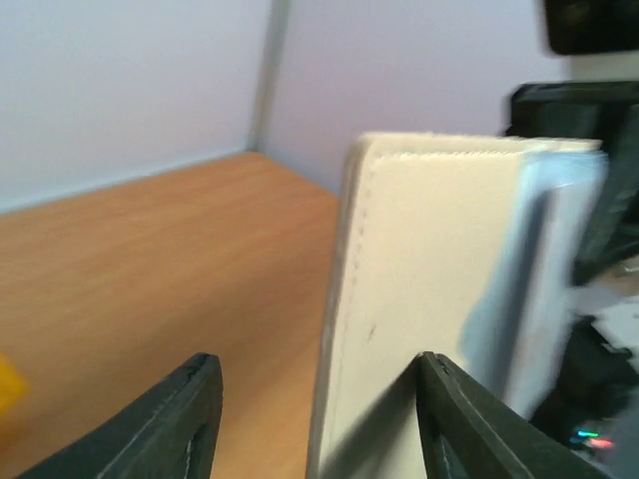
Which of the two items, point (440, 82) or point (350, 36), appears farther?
point (350, 36)

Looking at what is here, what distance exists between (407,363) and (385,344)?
0.013 metres

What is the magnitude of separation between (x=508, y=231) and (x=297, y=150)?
85.2cm

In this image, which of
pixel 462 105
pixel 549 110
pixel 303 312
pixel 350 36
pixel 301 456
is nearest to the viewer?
pixel 549 110

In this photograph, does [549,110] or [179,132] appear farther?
[179,132]

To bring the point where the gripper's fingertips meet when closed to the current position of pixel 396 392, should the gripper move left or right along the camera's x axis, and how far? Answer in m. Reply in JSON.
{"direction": "right", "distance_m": 0.018}

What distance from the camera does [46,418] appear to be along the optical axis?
350mm

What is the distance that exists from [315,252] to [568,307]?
20.62 inches

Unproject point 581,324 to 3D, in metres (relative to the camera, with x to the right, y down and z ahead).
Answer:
(0.293, 0.097, 0.427)

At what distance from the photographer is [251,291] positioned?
0.550 metres

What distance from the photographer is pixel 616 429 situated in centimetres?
50.8

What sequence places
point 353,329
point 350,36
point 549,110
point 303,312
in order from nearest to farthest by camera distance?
point 353,329 → point 549,110 → point 303,312 → point 350,36

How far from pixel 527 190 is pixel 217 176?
0.746 meters

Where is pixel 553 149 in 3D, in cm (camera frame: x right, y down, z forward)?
(7.1, -2.6, 11.7)

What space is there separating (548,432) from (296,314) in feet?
1.106

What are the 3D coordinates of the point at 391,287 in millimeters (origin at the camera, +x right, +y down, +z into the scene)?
(15, 10, 79)

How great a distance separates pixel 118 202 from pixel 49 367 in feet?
1.050

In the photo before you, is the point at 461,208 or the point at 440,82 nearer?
the point at 461,208

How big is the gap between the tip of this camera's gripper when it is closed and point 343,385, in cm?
2.0

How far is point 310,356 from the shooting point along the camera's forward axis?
48.3cm

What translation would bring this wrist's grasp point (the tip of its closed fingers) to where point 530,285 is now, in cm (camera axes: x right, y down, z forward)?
(6.6, -1.8, 2.5)

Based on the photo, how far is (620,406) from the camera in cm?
40.1

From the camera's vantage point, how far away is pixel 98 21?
1.836 feet

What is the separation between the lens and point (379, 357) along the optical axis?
3.25 inches

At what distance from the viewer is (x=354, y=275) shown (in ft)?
0.232

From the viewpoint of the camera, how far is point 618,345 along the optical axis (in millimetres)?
396

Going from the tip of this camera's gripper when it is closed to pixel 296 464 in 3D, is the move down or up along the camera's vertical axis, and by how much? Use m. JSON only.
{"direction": "down", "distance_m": 0.186}
